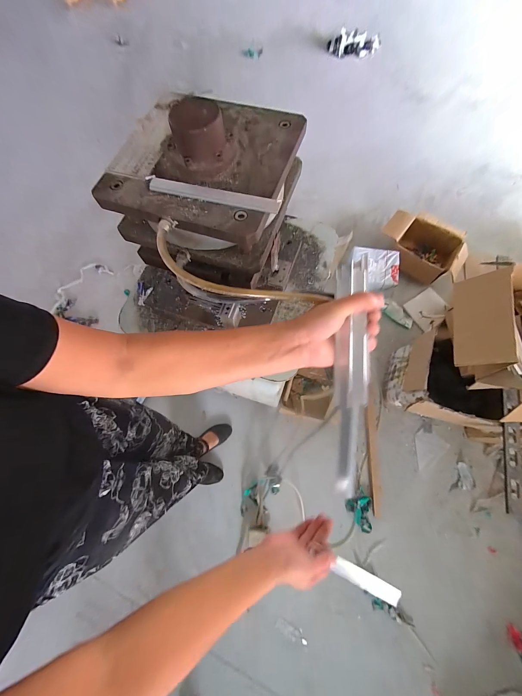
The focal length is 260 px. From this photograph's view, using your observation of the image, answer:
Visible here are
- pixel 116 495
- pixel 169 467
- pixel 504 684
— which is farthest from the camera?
pixel 504 684

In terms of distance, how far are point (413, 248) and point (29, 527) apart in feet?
6.275

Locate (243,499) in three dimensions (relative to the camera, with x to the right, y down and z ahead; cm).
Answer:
(-8.1, 70.4, 118.4)

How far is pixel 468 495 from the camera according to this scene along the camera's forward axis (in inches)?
46.72

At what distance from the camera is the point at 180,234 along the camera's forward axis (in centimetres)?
34.0

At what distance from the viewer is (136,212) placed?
0.318 m

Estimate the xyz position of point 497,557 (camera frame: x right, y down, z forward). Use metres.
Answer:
(1.036, 0.915, 1.117)

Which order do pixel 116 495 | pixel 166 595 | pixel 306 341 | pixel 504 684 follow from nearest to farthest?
1. pixel 306 341
2. pixel 166 595
3. pixel 116 495
4. pixel 504 684

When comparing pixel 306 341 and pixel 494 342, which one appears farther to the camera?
pixel 494 342

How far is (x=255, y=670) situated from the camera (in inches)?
40.31

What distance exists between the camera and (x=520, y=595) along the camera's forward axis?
1.071 m

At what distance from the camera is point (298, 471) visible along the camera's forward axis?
1.235 m

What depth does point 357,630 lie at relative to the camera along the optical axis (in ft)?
3.431

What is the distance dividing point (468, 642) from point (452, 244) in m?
1.833

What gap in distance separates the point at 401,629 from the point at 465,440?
0.835 m

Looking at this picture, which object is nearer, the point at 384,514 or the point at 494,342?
the point at 494,342

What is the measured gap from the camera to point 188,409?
135.7 cm

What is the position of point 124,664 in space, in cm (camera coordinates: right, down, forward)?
(-14.7, 34.0, 27.4)

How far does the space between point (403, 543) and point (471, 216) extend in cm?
197.6

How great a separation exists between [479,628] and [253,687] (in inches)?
37.09

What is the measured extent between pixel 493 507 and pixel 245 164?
1.678 metres

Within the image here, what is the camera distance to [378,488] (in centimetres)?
118.7

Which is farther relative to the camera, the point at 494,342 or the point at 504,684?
the point at 504,684
